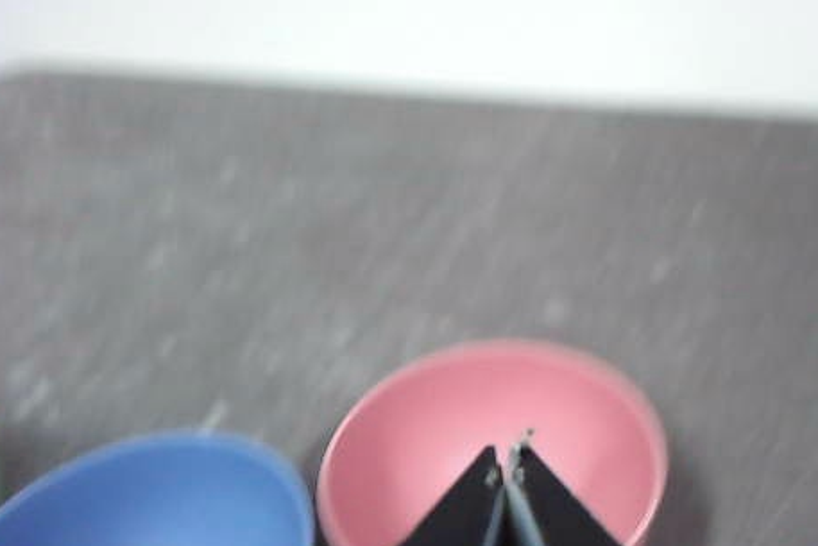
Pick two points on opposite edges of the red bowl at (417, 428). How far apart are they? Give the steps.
Actual span ≈ 15.1 cm
Edge pixels: (321, 467), (665, 436)
Span in the image = √((665 − 321)² + (467 − 436)²) = 345 px
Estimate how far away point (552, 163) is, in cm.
71.8
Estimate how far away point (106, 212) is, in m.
0.68
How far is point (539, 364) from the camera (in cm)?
40.9
